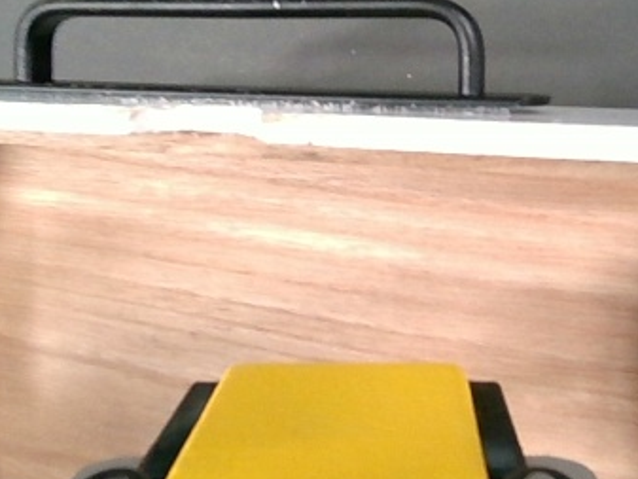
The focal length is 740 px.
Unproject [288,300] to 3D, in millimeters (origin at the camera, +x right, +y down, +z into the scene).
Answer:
(-11, 23, 288)

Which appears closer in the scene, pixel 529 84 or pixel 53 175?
pixel 53 175

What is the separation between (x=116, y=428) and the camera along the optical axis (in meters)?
0.328

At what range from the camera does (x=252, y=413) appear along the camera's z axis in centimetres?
13.0

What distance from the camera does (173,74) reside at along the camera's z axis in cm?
39.1

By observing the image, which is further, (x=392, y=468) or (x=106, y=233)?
(x=106, y=233)

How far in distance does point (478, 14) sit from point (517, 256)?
137 mm

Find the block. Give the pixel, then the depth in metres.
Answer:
(328, 472), 0.112 metres

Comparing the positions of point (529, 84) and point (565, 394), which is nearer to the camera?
point (565, 394)

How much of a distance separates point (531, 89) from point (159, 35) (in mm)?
195

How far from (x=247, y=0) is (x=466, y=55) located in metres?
0.073

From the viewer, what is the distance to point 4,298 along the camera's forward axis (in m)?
0.330

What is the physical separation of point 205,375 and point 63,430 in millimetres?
77

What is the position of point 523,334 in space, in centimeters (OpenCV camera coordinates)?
(7.4, 3.4, 26.3)

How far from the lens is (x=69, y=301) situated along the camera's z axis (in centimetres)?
32.0

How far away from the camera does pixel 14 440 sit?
1.139ft

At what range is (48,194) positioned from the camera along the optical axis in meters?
0.310

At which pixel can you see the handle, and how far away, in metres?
[252, 8], 0.231 metres

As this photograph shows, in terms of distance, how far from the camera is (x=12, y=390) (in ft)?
1.118
